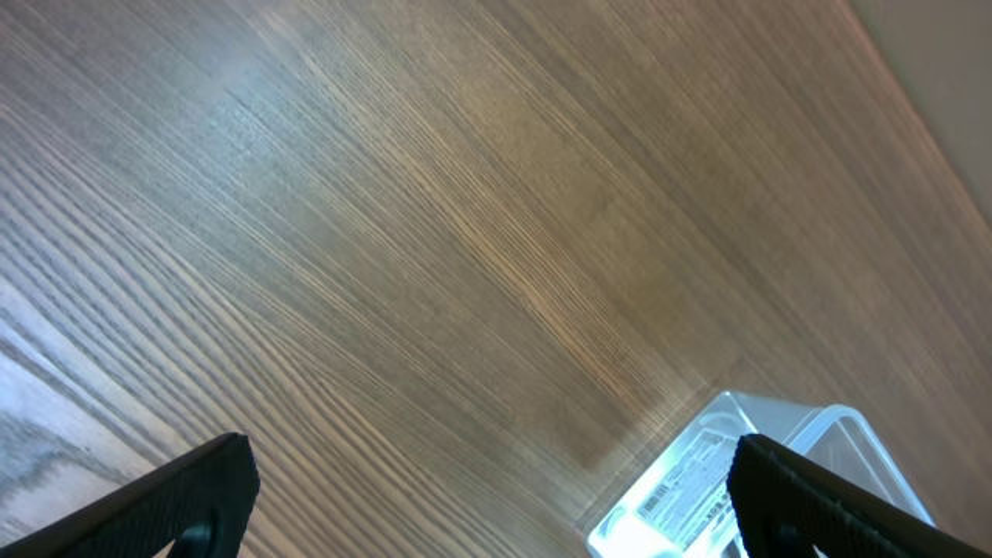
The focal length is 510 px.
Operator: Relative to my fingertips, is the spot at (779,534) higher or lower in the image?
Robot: Lower.
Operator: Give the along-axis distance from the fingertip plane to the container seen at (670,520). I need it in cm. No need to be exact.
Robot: Roughly 14 cm.
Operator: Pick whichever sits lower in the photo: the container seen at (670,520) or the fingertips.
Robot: The container seen at (670,520).
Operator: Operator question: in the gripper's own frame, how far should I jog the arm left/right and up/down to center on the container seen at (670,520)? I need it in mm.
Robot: 107 mm to the right, 195 mm down.
